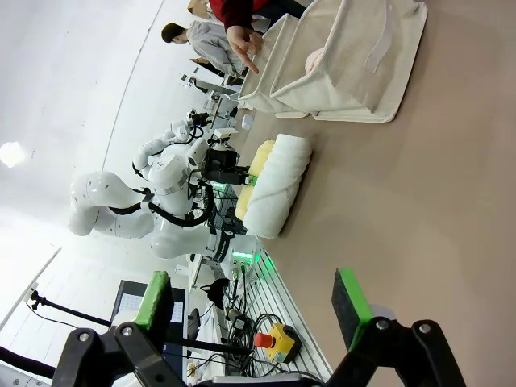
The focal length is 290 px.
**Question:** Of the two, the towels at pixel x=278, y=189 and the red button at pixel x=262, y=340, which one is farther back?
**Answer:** The red button.

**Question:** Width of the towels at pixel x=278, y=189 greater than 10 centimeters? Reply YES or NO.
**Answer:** NO.

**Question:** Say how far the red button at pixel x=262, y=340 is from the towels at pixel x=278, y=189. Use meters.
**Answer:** Around 0.371 meters.

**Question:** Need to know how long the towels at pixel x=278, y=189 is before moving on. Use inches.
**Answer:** Around 8.4 inches.

